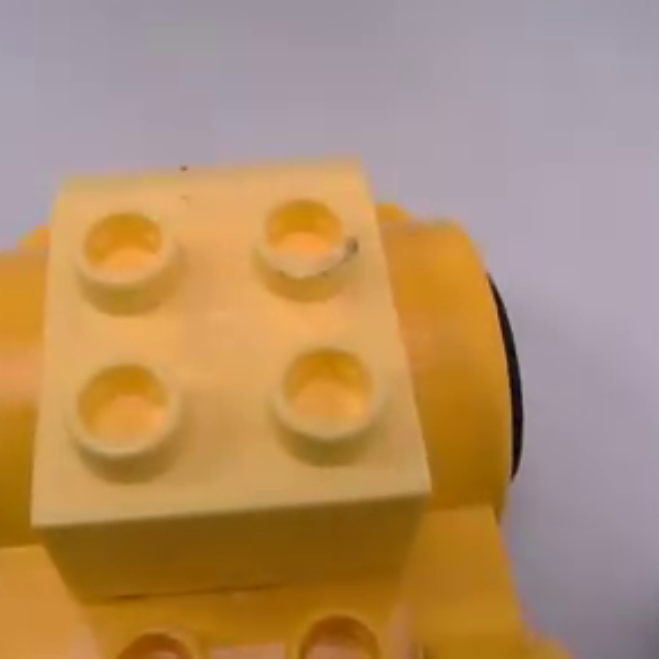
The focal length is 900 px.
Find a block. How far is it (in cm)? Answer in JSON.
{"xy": [230, 444], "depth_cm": 7.3}
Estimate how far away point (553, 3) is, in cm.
16.8
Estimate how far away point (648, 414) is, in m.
0.117
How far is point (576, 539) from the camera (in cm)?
10.7
